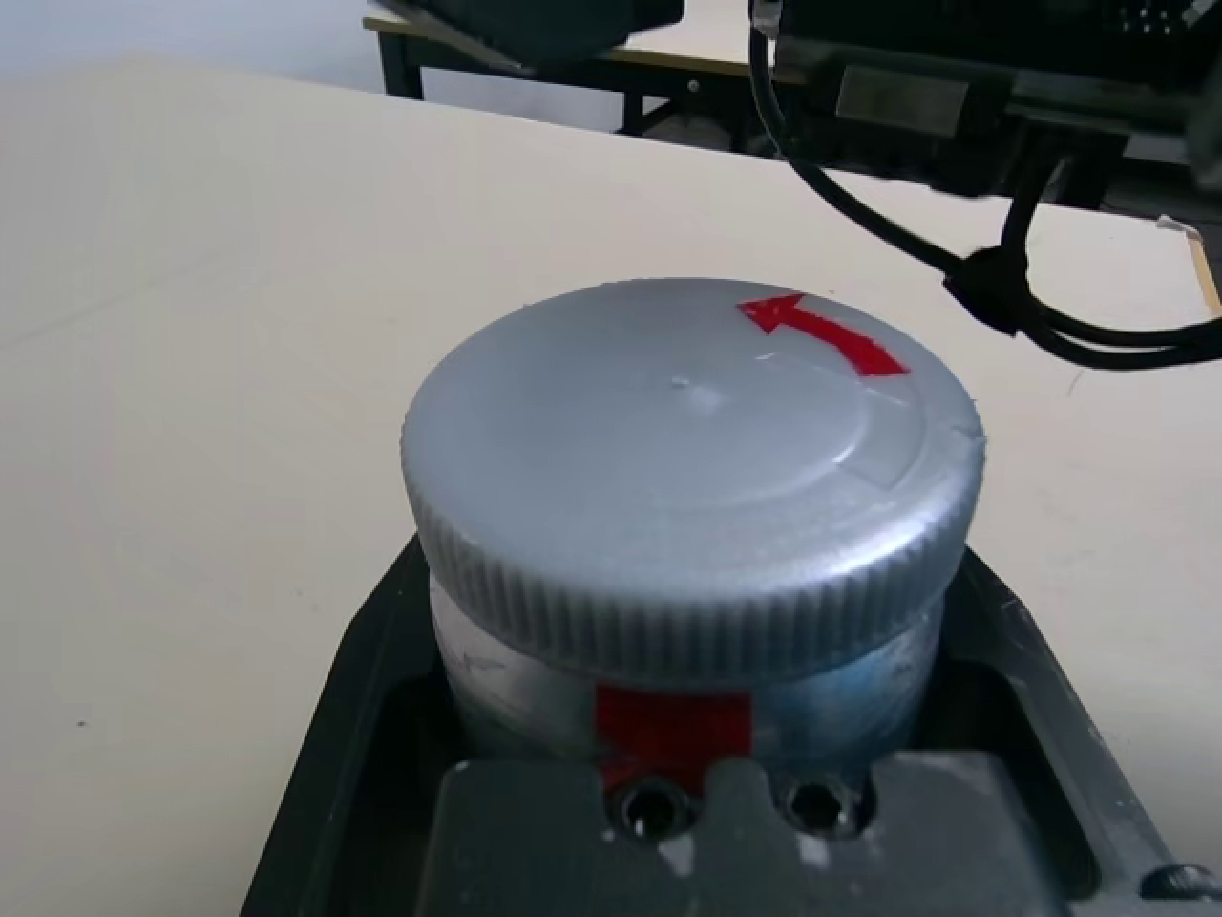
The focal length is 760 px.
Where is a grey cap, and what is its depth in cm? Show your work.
Position in the image: (690, 486)
Edges: (407, 484), (978, 484)
Size in the image = 978 - 407 = 571 px
Real size ≈ 5.4 cm
Distance = focal length · real size / size in the image = 760 · 5.4 / 571 = 7.2 cm
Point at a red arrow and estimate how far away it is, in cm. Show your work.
Position in the image: (863, 352)
Edges: (752, 300), (906, 367)
Size in the image = √((906 - 752)² + (367 - 300)²) = 168 px
Real size ≈ 2.0 cm
Distance = focal length · real size / size in the image = 760 · 2.0 / 168 = 9.0 cm
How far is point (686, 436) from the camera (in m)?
0.073
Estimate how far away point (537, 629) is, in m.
0.064
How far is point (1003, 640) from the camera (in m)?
0.078
